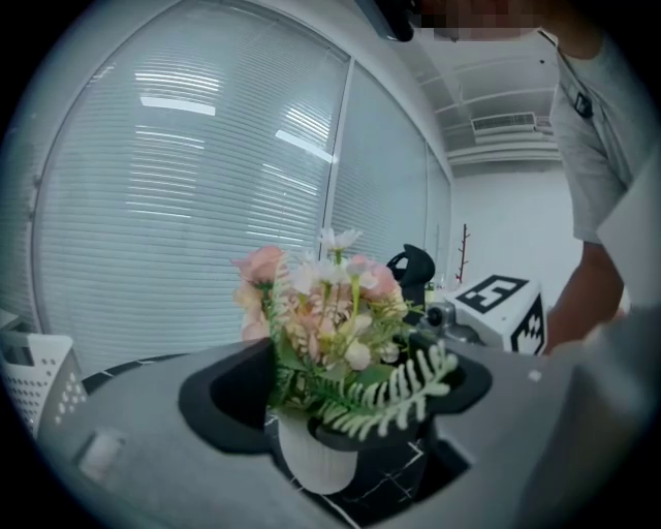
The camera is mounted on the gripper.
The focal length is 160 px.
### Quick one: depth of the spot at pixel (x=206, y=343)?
15.4 in from the camera.

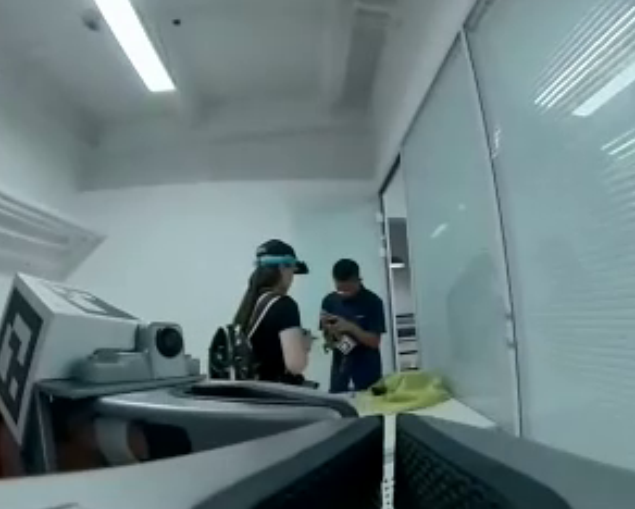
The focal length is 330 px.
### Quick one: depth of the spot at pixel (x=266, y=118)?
135.8 in from the camera.

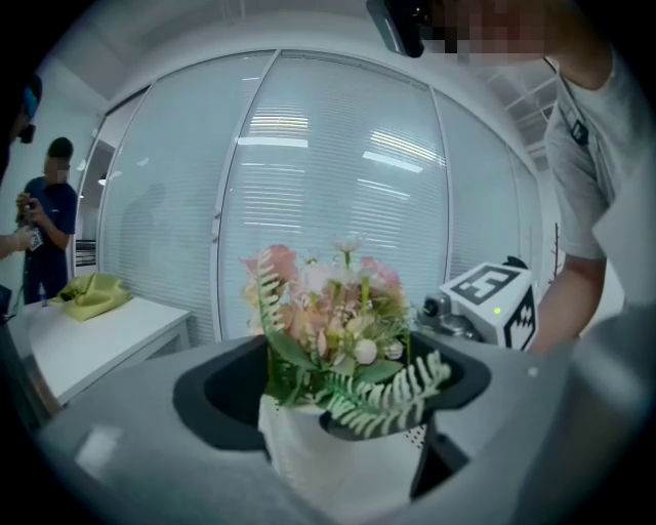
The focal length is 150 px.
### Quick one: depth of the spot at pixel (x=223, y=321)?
23.1 in from the camera.

